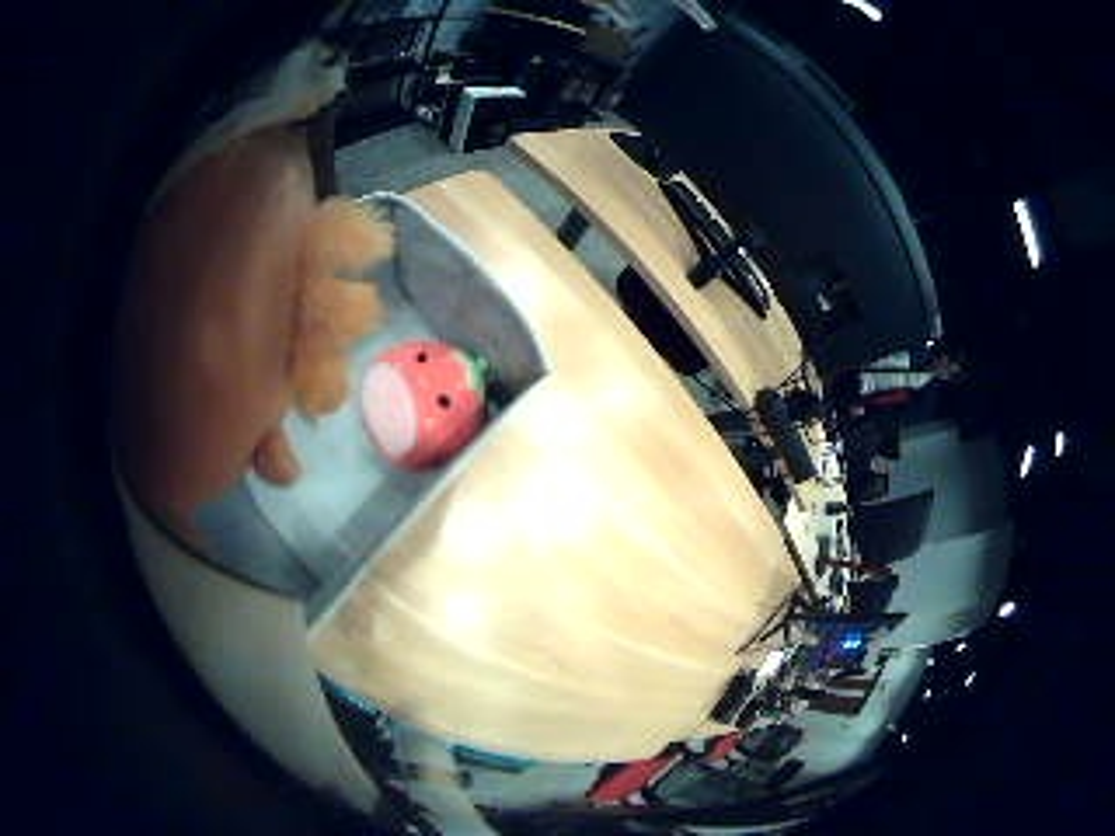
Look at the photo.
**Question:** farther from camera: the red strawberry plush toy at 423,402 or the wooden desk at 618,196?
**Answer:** wooden desk

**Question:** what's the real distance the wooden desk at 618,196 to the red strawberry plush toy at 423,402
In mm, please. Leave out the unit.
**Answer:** 527

